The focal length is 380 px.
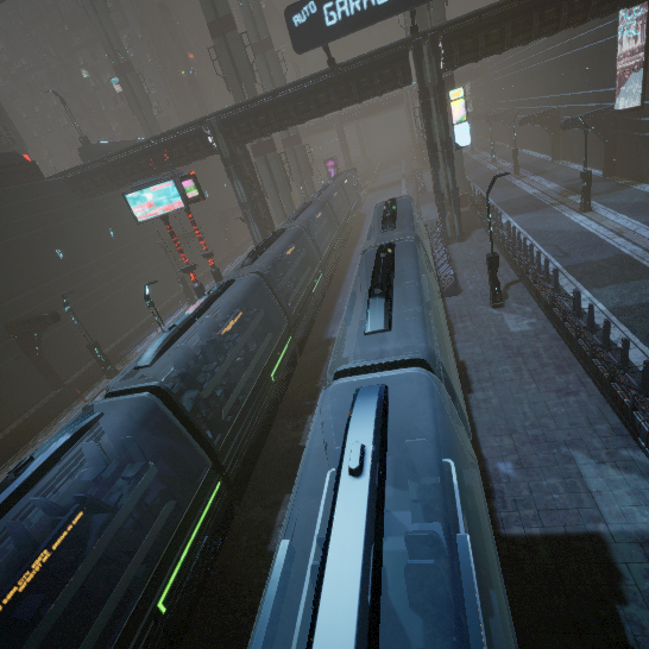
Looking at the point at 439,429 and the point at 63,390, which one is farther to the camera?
the point at 63,390

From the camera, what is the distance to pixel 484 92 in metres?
70.7

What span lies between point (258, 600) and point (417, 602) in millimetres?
7323

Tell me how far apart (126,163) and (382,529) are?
101ft

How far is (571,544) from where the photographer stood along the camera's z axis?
7.79 meters

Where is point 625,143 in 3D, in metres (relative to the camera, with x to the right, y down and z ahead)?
(21.55, -12.89, 27.38)

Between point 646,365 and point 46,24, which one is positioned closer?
point 646,365

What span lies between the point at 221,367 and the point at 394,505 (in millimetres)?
7632

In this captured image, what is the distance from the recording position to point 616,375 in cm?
1008

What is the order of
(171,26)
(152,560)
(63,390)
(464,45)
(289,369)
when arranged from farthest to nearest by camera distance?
(171,26), (63,390), (464,45), (289,369), (152,560)

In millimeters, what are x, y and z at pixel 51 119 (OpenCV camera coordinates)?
(-46499, -34811, 67521)

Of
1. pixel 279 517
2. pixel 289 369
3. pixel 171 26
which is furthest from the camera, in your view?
pixel 171 26

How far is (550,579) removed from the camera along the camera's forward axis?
24.1ft

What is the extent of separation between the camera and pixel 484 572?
5.87 meters

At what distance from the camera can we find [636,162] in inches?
1056

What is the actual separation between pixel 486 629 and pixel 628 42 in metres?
34.9

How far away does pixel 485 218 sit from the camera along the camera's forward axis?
26101 millimetres

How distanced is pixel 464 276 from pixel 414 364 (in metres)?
15.9

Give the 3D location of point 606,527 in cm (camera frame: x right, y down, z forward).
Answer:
(609, 438, 789)

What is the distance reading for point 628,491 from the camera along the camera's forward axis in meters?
8.41

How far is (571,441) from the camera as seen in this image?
10010mm

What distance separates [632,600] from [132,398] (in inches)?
446

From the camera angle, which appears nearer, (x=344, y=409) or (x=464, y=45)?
(x=344, y=409)
